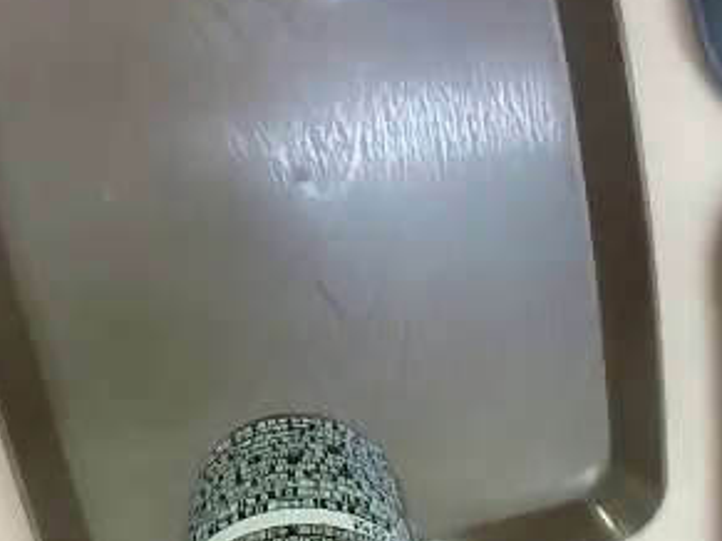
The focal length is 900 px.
Checking: how far is the brown tray at (x=222, y=232) from my camera right now, in millimeters? Roughly is fine. Spell it out.
three hundred sixty-eight millimetres
camera to the spot at pixel (x=11, y=48) distance pls
Report lengths in millimeters. Roughly is fine. Spell it out.
three hundred forty millimetres
Estimate the distance between the camera and the spot at pixel (x=420, y=450). Report lengths in millimeters. Roughly is fine. Spell it out.
four hundred one millimetres
For this image, determine the depth of the spot at pixel (x=425, y=117). Report lengths in millimeters. Roughly is fine. Spell it out.
three hundred seventy-four millimetres
How far into the scene is the spot at pixel (x=455, y=534), counting from the camera, in millimeters? Roughly is fine. Spell it out.
four hundred eleven millimetres
How far does the camera sit from the spot at pixel (x=174, y=31), in millimeters? Roughly is fine. Spell it out.
three hundred fifty millimetres
